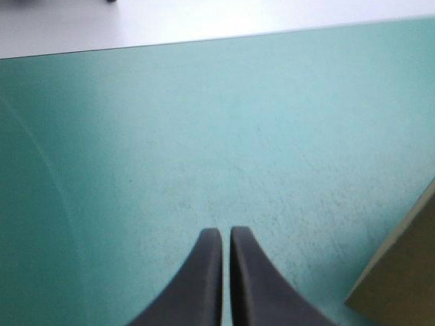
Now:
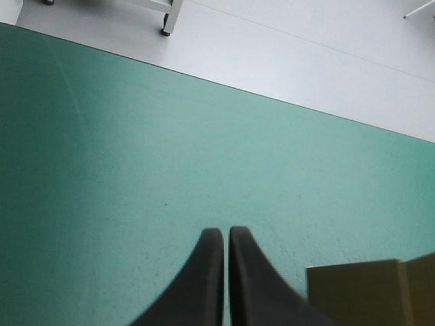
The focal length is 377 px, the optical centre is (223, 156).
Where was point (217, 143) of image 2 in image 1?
[166, 103]
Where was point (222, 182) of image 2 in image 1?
[180, 138]
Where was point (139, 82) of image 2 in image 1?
[72, 72]
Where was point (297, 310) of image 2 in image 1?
on the gripper
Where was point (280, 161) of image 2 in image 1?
[232, 96]
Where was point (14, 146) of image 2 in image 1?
out of view
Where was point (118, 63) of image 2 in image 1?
[45, 61]
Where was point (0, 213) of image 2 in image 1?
out of view
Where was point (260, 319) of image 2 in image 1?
on the gripper
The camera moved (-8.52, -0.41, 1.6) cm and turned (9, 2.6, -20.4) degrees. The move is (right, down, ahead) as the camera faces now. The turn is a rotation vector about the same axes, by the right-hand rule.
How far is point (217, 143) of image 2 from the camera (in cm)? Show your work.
In image 1: (166, 103)
Lens distortion: small
Without the rotation = (166, 103) rotated by (-9, -2.6, 20.4) degrees = (161, 142)
Disparity in x = 161 - 217 = -56 px
Pixels from centre = 161 - 223 = -62 px
Depth = (focal length · move right - pixels from centre · move ahead) / disparity = (377 · (-8.52) - (-62) · 1.6) / (-56) = (-3212.04 - (-99.2)) / (-56) = -3112.84 / (-56) = 55.6 cm
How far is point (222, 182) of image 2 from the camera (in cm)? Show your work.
In image 1: (180, 138)
Lens distortion: small
Without the rotation = (180, 138) rotated by (-9, -2.6, 20.4) degrees = (161, 179)
Disparity in x = 161 - 222 = -61 px
Pixels from centre = 161 - 223 = -62 px
Depth = (focal length · move right - pixels from centre · move ahead) / disparity = (377 · (-8.52) - (-62) · 1.6) / (-61) = (-3212.04 - (-99.2)) / (-61) = -3112.84 / (-61) = 51.0 cm
